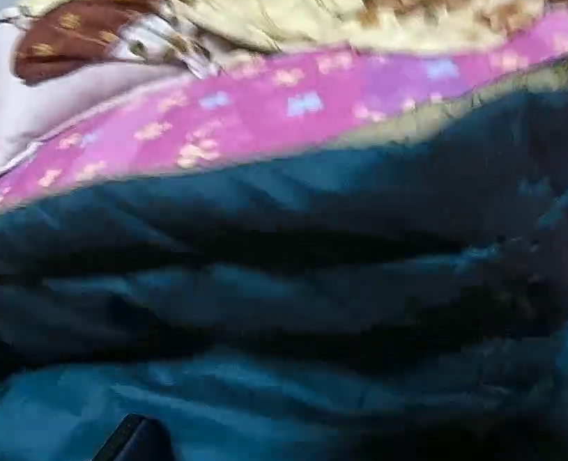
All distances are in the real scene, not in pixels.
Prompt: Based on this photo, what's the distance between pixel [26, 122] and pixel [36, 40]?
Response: That's roughly 13.8 centimetres.

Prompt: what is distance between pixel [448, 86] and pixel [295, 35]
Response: 27.1 centimetres

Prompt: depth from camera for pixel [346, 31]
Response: 57.7 centimetres, roughly.

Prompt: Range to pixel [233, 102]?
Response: Maybe 47.9 centimetres.

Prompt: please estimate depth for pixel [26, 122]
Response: Roughly 61.3 centimetres.

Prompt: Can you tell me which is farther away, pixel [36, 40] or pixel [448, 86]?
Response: It's pixel [36, 40].

